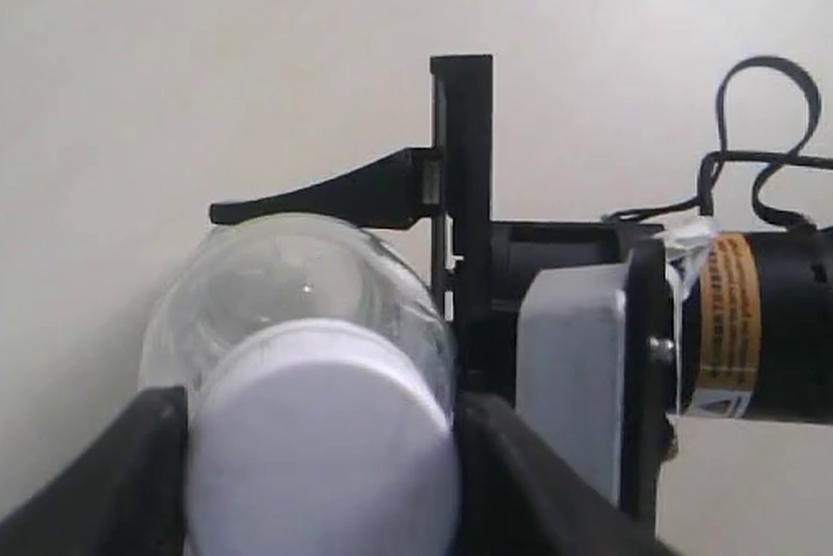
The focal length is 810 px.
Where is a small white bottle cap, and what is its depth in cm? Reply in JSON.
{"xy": [326, 472], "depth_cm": 10.0}
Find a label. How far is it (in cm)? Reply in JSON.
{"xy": [730, 301], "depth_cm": 21.8}
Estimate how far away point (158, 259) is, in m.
0.34
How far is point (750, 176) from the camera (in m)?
0.40
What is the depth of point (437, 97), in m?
0.24
